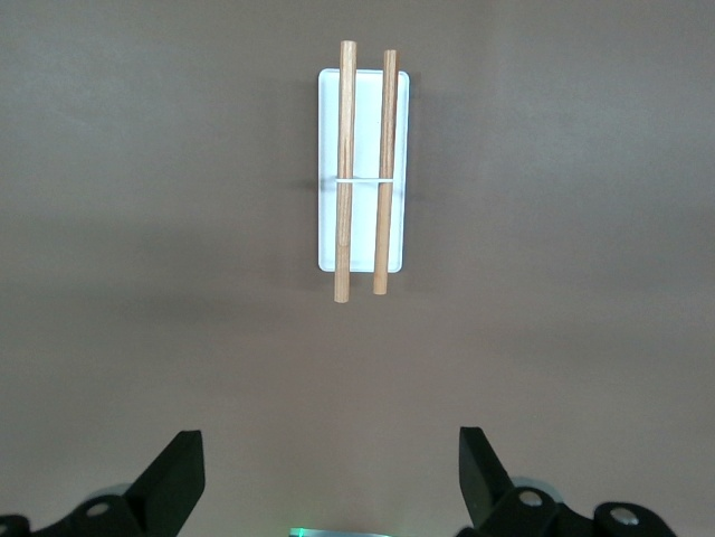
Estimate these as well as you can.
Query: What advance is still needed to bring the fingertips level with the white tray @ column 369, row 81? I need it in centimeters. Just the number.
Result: 36.0
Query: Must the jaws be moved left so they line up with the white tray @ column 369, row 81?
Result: No.
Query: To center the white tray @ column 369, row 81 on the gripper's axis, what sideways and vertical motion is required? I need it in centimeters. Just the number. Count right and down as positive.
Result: [1.9, -25.4]
